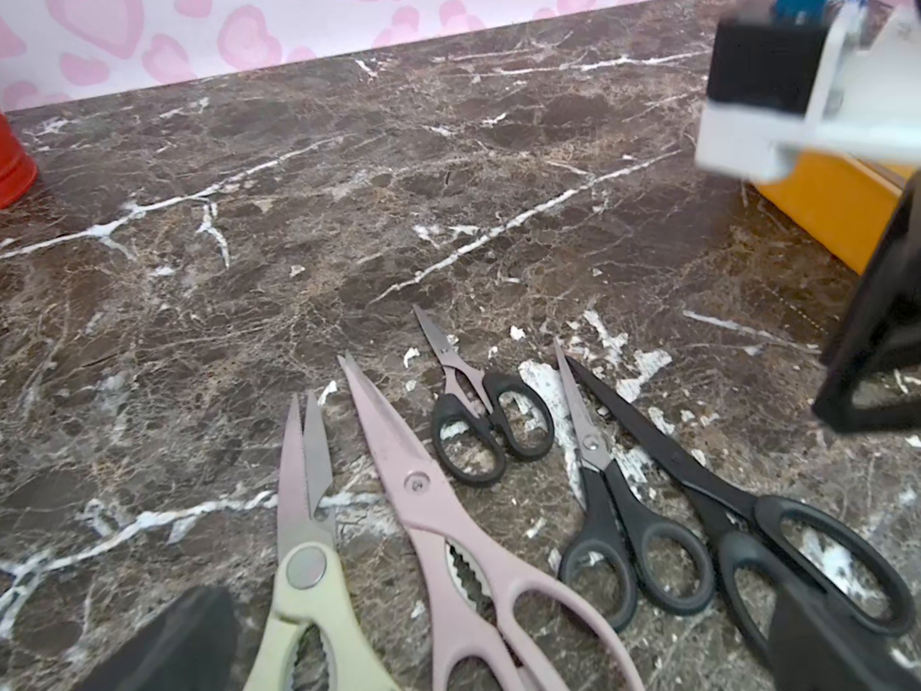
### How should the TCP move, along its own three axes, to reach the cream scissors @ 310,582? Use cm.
left by 7.4 cm, then down by 10.7 cm, then forward by 8.8 cm

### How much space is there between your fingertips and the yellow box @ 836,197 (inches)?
13.7 in

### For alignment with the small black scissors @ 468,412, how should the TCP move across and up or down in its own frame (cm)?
left by 1.5 cm, then down by 9.0 cm

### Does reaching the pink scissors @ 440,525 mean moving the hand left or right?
left

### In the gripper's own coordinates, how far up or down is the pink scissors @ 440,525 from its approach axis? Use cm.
down by 10.3 cm

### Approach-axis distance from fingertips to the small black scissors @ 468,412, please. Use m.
0.166 m

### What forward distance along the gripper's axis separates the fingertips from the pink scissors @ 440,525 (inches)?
4.4 in

